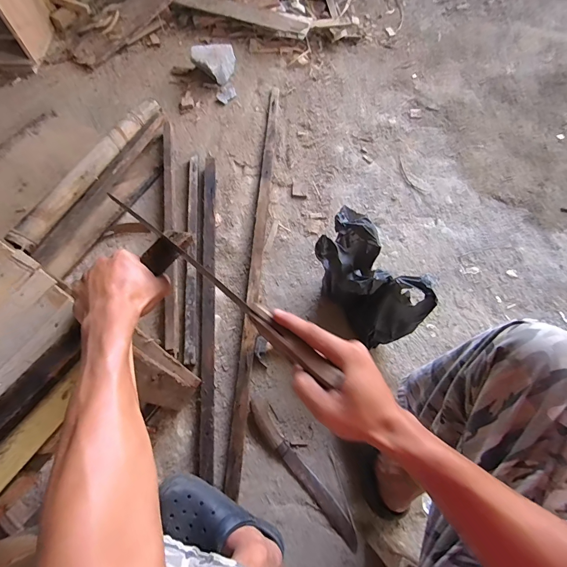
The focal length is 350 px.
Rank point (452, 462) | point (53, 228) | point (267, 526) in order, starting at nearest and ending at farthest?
point (452, 462) → point (267, 526) → point (53, 228)

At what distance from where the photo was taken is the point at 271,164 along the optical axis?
102.1cm

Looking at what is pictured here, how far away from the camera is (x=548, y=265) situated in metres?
0.97

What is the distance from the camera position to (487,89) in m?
1.22

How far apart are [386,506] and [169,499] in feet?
1.40

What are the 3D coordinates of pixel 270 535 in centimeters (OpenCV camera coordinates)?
(-2.6, 48.0, 66.0)

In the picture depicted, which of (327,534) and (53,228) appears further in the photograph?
(53,228)

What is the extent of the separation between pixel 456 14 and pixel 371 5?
1.066 ft

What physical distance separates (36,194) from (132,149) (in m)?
0.30

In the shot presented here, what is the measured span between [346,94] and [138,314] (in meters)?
1.13

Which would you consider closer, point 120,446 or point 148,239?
point 120,446

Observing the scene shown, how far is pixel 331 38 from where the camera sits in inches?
50.29

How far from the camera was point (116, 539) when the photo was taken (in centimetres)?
22.2

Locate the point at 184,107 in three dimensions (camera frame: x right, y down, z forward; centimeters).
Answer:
(-31.7, -56.3, 110.5)

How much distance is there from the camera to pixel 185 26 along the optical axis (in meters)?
1.23

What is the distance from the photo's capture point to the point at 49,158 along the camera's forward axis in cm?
102.4

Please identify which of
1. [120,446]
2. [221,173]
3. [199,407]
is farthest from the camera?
[221,173]

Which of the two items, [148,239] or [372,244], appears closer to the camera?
[372,244]

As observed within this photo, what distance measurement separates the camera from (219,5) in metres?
1.18

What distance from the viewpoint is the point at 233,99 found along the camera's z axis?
1.11m

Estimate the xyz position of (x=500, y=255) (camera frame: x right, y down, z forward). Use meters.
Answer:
(0.612, -0.079, 0.978)

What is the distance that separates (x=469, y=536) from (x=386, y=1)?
5.642 feet

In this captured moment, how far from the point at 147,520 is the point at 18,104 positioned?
1.35 m
